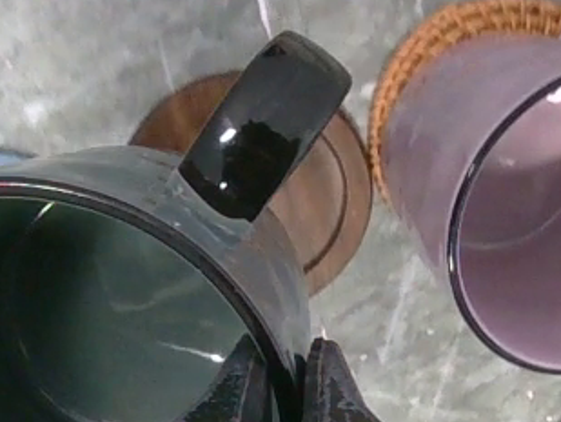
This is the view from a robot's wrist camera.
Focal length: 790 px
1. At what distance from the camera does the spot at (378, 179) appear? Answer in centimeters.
28.6 cm
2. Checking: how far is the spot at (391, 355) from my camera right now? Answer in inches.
12.4 in
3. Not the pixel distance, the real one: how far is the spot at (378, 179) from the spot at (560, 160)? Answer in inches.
2.6 in
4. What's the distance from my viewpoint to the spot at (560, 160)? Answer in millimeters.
284 mm
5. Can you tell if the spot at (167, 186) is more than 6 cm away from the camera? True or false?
true
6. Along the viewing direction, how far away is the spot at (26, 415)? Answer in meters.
0.176 m
